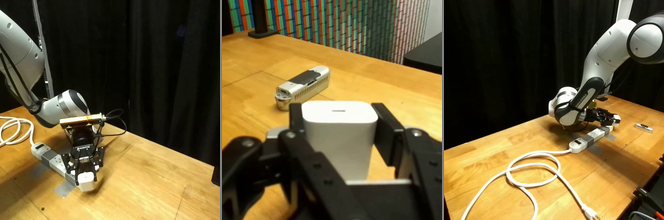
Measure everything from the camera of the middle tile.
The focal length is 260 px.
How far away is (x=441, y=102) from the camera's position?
31.5 cm

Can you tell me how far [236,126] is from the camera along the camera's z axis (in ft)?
0.878

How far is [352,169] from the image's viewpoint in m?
0.159

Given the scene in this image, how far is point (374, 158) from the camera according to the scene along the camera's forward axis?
0.234 metres

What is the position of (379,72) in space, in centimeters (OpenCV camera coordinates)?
(6.5, -5.2, 38.3)

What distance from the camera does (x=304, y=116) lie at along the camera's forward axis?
0.475ft

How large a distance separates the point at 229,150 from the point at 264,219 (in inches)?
3.66

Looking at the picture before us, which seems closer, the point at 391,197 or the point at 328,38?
the point at 391,197

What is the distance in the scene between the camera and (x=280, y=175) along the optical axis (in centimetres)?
11.9

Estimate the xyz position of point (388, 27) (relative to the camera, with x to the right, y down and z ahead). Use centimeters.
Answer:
(27.9, -41.7, 138.0)

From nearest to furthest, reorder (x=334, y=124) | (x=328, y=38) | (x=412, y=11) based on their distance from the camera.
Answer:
(x=334, y=124), (x=328, y=38), (x=412, y=11)

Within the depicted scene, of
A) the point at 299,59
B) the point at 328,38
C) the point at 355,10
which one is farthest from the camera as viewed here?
the point at 355,10

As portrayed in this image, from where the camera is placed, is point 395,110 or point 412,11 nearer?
point 395,110

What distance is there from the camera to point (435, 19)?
183.6 cm

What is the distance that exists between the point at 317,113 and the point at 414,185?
7.0 centimetres

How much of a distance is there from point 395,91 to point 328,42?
76.4 cm

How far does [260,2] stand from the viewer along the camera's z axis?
1.683ft

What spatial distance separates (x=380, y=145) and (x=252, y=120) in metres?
0.162

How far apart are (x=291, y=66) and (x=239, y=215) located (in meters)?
0.326

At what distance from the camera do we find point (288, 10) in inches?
33.17

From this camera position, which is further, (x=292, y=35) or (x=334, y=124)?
(x=292, y=35)

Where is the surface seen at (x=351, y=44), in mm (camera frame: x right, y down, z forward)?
(85, -287, 1182)

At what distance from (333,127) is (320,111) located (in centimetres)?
1.4
